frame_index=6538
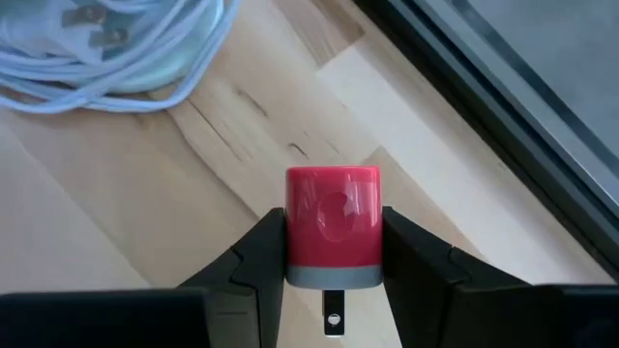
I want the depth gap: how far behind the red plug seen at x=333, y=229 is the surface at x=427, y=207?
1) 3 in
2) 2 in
1) 3 in
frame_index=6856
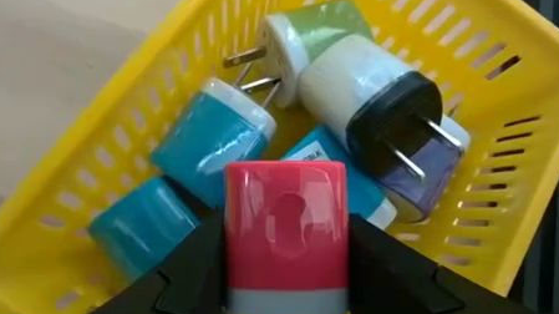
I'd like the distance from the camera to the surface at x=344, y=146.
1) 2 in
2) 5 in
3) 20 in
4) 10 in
2) 5 in
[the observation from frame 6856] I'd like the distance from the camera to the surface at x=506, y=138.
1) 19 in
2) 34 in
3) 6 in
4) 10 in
3) 6 in
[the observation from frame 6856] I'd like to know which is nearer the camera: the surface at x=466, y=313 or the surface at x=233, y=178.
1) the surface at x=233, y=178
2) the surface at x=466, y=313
2) the surface at x=466, y=313
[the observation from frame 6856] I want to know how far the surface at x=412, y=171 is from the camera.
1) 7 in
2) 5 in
2) 5 in
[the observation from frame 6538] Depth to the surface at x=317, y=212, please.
4 in
